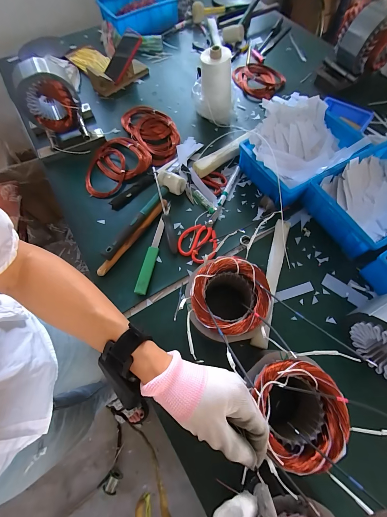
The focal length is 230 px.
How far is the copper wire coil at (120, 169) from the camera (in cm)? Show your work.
Edge pixels: (86, 190), (144, 147)
True span ≈ 20.8 cm
Span in pixels = √((144 − 86)² + (190 − 147)²) = 72 px
Distance from the camera = focal length × true span / span in pixels = 230 × 20.8 / 72 = 66.4 cm
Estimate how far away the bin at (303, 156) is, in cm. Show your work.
Edge pixels: (242, 171), (327, 106)
True span ≈ 28.7 cm
Span in pixels = √((327 − 242)² + (171 − 106)²) = 107 px
Distance from the camera = focal length × true span / span in pixels = 230 × 28.7 / 107 = 61.7 cm
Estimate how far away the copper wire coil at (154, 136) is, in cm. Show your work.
Edge pixels: (133, 107), (173, 157)
True span ≈ 20.0 cm
Span in pixels = √((173 − 133)² + (157 − 107)²) = 64 px
Distance from the camera = focal length × true span / span in pixels = 230 × 20.0 / 64 = 71.9 cm
